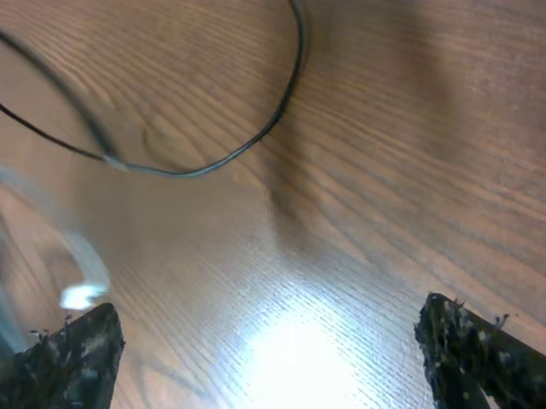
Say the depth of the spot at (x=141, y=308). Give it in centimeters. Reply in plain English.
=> Close to 38.1 cm.
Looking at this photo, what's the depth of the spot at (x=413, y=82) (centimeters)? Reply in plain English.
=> Roughly 26.7 cm from the viewpoint.
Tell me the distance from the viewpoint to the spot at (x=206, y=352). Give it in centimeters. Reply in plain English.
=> The spot at (x=206, y=352) sits about 33.7 cm away.
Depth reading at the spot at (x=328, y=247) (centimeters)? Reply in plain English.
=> Roughly 28.9 cm.
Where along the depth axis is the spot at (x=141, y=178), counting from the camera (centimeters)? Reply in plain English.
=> 39.6 cm, roughly.
